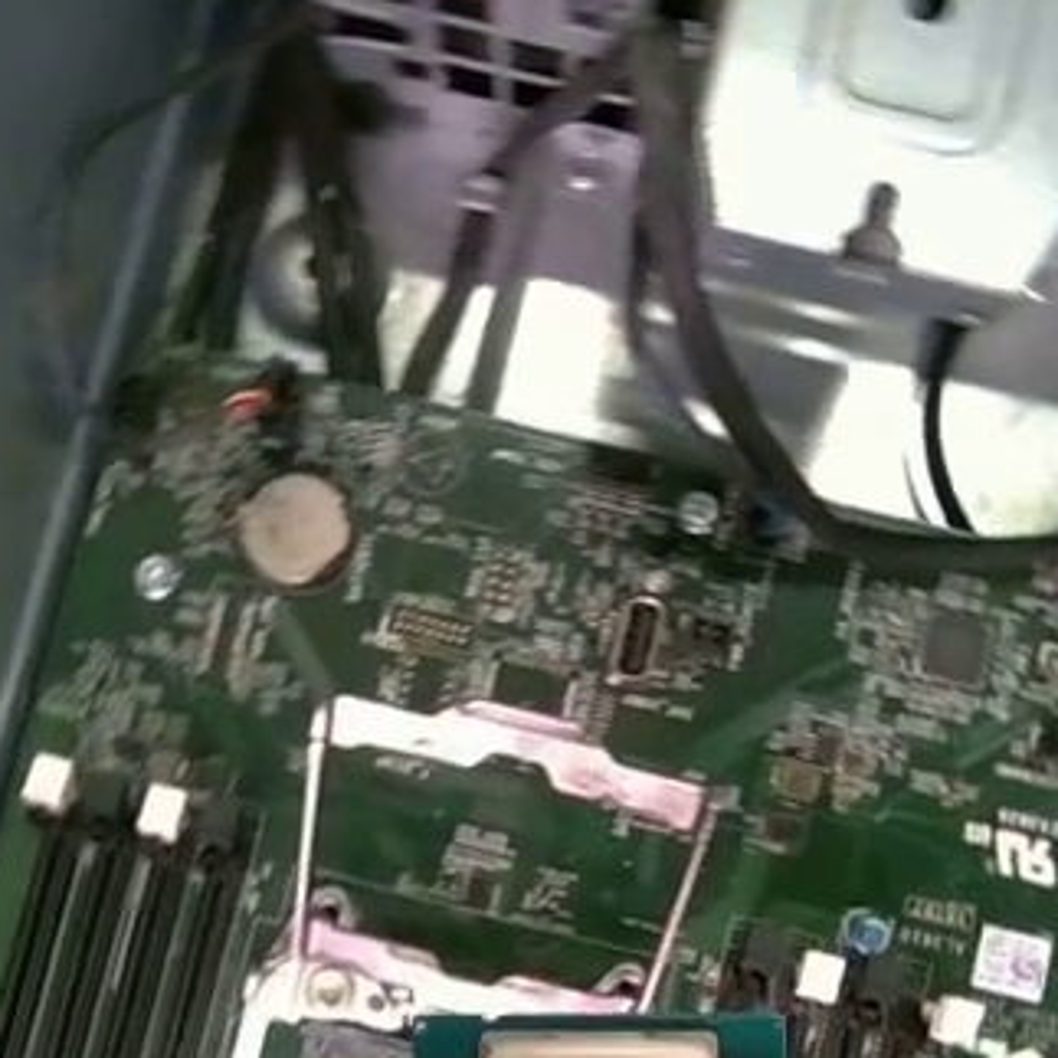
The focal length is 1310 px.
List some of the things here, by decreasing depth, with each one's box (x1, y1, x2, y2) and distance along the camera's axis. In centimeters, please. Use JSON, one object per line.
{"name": "black cable", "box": [170, 62, 285, 350], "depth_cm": 26.1}
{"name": "black cable", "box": [272, 33, 387, 390], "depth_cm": 25.7}
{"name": "black cable", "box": [914, 318, 976, 534], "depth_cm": 25.1}
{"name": "metal CPU socket bracket", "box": [288, 694, 717, 1009], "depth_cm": 23.8}
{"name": "black cable", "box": [400, 23, 632, 396], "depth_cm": 23.0}
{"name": "black cable", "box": [33, 10, 311, 419], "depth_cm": 20.4}

